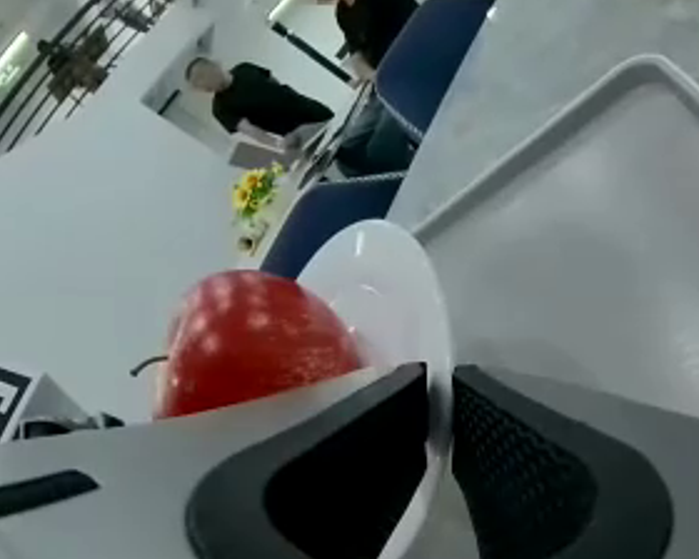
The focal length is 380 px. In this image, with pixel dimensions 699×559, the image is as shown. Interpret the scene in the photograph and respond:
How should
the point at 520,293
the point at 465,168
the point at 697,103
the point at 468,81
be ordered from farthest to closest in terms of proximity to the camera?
the point at 468,81, the point at 465,168, the point at 520,293, the point at 697,103

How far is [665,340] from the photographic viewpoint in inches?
4.79

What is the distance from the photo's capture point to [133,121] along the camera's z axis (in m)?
2.568

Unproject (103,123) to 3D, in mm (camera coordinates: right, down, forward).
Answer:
(-1847, -1023, 2477)

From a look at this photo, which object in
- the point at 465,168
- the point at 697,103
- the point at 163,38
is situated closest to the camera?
the point at 697,103

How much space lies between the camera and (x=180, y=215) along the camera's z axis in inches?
104.61

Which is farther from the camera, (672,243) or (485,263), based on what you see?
(485,263)

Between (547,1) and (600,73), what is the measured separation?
22.6 centimetres

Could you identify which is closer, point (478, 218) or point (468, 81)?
point (478, 218)

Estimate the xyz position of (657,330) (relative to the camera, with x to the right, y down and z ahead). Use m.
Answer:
(0.123, 0.028, 0.126)

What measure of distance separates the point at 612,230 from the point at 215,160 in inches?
118.32

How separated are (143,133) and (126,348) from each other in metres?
1.486

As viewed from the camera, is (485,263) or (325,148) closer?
(485,263)

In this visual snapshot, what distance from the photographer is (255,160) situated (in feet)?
4.465

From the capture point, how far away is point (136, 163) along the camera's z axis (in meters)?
2.547

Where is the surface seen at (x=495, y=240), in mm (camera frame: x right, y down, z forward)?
(98, -24, 243)

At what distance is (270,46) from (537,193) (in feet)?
18.934

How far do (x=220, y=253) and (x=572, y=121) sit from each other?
278.2 cm

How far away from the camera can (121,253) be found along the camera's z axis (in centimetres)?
246.3

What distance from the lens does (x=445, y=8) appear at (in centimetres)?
58.7

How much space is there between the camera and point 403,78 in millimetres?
586

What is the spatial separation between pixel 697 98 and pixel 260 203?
1124 mm

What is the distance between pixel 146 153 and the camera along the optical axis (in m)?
2.582
